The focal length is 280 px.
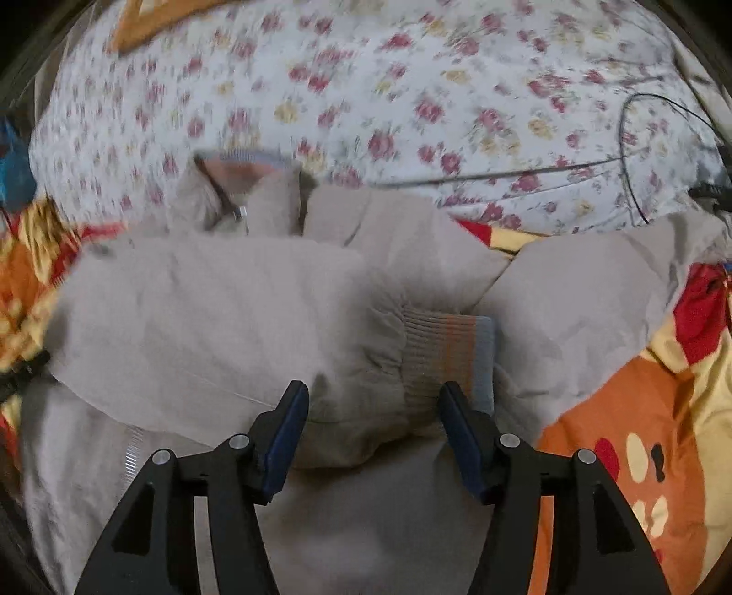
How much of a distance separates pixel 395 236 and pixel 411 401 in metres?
0.127

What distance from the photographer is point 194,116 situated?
21.6 cm

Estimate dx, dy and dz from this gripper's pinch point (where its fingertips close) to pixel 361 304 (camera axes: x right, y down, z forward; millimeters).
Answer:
(-6, -41, 5)

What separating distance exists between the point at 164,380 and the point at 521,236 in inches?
12.31

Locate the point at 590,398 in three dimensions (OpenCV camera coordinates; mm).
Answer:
(149, 58, 142)

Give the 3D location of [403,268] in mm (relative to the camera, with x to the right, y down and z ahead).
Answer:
(21, -30, 187)

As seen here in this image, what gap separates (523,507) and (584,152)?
0.328 metres

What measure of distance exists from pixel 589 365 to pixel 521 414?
0.233ft

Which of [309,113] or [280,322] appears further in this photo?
[309,113]

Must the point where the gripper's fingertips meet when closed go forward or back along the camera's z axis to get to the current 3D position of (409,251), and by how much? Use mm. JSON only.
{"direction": "forward", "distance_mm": 63}

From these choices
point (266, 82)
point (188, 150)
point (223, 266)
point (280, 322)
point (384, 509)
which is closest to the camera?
point (384, 509)

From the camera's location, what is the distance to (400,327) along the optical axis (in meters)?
0.133

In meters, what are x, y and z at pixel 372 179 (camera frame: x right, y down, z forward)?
(0.001, -0.124, 0.242)

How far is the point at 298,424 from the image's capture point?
9.6 cm

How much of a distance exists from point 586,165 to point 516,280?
0.194m

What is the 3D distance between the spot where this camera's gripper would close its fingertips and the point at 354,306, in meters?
0.041

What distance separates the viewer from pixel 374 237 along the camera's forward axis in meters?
0.210

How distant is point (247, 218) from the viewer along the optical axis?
21.6 centimetres

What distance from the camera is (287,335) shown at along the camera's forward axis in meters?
0.133

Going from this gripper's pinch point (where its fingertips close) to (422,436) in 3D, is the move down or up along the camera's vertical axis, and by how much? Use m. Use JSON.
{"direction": "down", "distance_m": 0.024}

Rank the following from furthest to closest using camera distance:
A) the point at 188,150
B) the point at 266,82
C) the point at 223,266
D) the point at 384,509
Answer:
the point at 188,150 → the point at 266,82 → the point at 223,266 → the point at 384,509

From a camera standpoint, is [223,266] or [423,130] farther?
[423,130]

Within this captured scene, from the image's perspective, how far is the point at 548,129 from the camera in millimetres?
199

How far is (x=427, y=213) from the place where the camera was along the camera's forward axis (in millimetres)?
204

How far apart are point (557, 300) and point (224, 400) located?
0.700 ft

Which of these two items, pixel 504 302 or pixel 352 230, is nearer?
pixel 504 302

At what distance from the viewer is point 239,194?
24.2 cm
